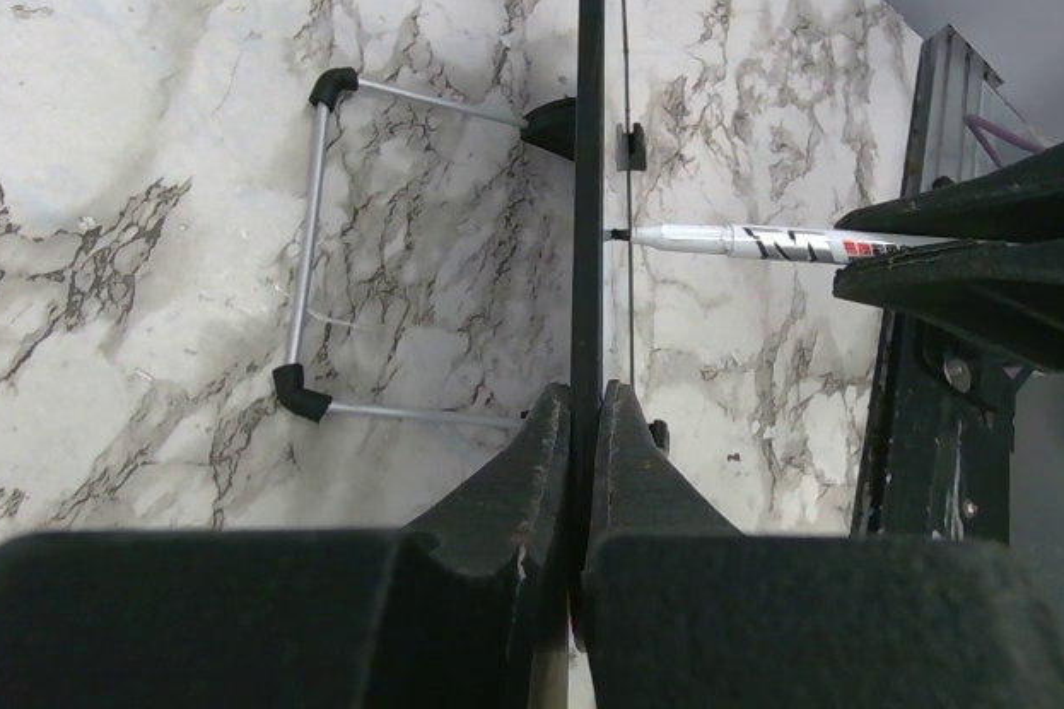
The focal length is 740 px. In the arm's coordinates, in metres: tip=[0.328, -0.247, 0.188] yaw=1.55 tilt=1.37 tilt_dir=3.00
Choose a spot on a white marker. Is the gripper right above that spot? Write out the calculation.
White marker: pixel (728, 240)
Going straight down, the gripper lands at: (367, 532)
Gap right in the picture ~ 0.051 m
Gap up in the picture ~ 0.062 m
Picture right, in the arm's axes = (cos(yaw), sin(yaw)) = (cos(1.55), sin(1.55)) = (0.021, 1.000)
Picture up, in the arm's axes = (-sin(yaw), cos(yaw)) = (-1.000, 0.021)
Move = gap right * picture right + gap up * picture up = 0.051 * (0.021, 1.000) + 0.062 * (-1.000, 0.021) = (-0.061, 0.052) m
Goal = tip + move = (0.328, -0.247) + (-0.061, 0.052) = (0.267, -0.195) m
Distance to move = sqrt((-0.061)**2 + 0.052**2) = 0.080 m
Lined up (within 0.02 m)? 0.080 >= 0.02, so no
